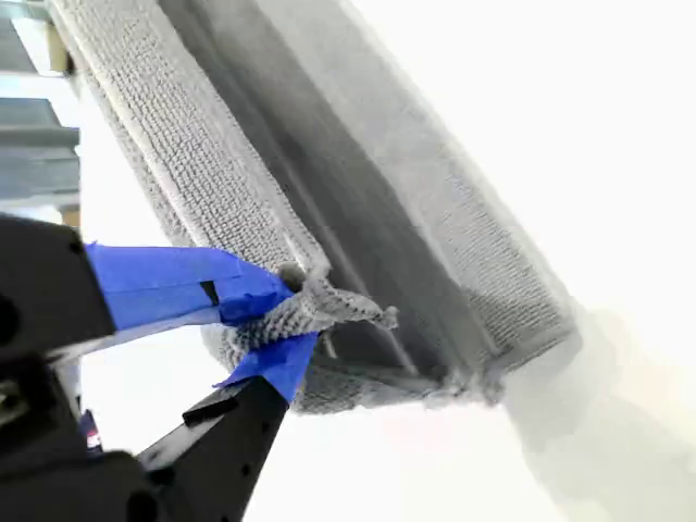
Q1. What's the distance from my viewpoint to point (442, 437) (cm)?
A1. 19.6 cm

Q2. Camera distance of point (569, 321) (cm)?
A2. 15.2 cm

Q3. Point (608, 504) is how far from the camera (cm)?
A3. 15.4 cm

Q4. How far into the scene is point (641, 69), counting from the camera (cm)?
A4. 12.7 cm

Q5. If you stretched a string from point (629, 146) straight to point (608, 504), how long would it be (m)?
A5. 0.109 m

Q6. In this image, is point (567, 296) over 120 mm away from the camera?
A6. yep

